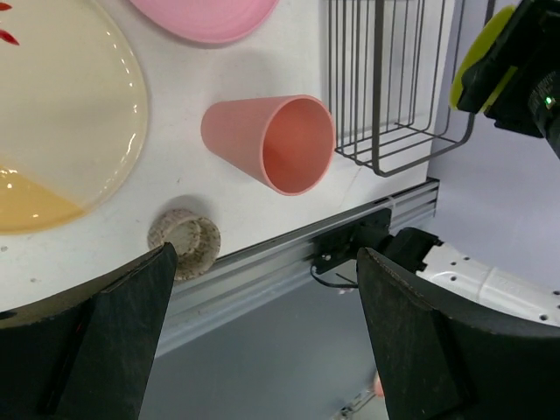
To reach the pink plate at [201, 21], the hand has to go left.
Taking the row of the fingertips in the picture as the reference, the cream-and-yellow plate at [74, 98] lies above it.
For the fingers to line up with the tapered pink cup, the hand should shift 0.3 cm right.
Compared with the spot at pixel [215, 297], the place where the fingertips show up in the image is higher.
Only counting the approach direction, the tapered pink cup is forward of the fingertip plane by 21.1 cm.
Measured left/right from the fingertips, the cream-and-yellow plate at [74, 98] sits 16.6 cm left.
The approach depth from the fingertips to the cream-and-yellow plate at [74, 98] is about 17.0 cm.
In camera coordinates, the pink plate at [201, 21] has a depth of 32.9 cm.
